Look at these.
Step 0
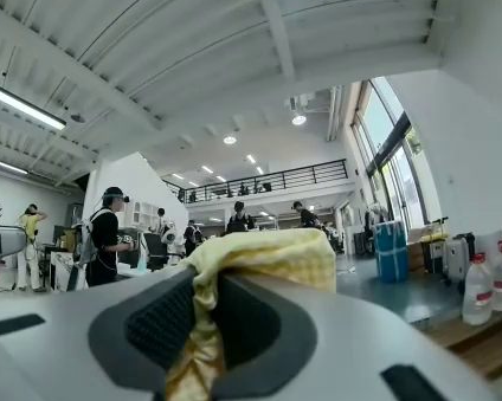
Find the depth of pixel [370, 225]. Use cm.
Roughly 516 centimeters.

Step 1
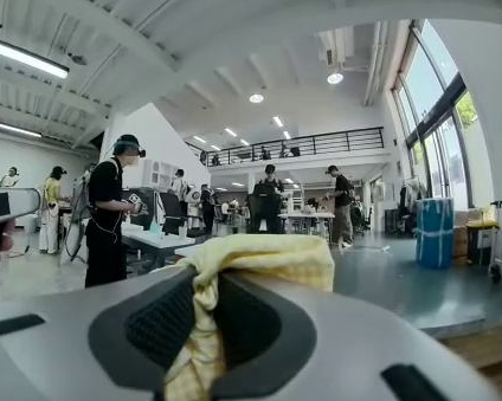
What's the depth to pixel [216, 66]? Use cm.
Somewhere near 164 centimeters.

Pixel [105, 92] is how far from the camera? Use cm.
It's about 204 centimeters away.

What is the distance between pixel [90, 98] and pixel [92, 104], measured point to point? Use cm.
About 13 centimeters apart.

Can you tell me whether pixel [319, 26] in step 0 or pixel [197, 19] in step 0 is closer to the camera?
Pixel [197, 19] in step 0 is closer to the camera.

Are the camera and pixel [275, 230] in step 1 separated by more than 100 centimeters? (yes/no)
Yes.

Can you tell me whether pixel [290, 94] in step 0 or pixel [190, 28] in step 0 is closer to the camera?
Going with pixel [190, 28] in step 0.

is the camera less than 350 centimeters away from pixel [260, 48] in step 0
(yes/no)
Yes.

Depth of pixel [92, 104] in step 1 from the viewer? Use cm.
Estimated at 218 centimeters.

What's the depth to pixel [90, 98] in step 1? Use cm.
208 centimeters.

